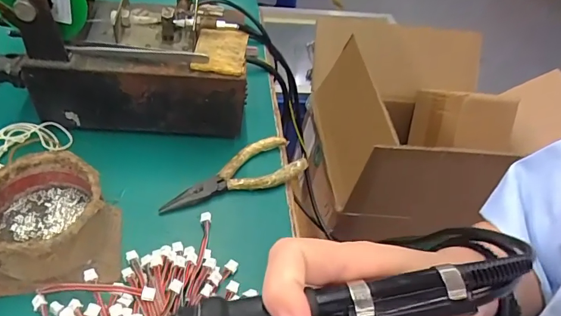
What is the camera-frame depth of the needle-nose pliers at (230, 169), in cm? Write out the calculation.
Opposite edges: (158, 210), (307, 160)
True size across the line of sight ≈ 13.2 cm
Size in the image = sqrt((307 - 158)^2 + (210 - 160)^2) = 157 px
Focal length ≈ 420 px
Distance = focal length * true size / size in the image = 420 * 13.2 / 157 = 35.3 cm
